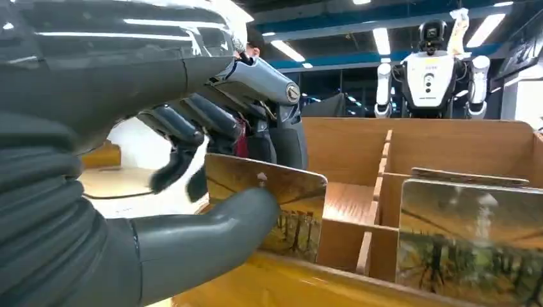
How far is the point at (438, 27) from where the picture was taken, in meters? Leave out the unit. 1.84
